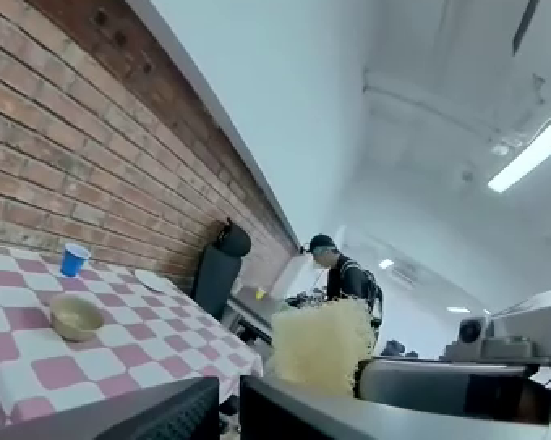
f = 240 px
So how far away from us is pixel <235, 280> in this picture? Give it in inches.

66

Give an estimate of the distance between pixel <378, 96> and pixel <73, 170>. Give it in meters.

2.49

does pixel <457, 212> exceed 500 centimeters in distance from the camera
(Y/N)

N

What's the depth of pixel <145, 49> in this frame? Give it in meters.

0.59

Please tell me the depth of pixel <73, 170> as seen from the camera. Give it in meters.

0.55

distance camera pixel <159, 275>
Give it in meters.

1.03

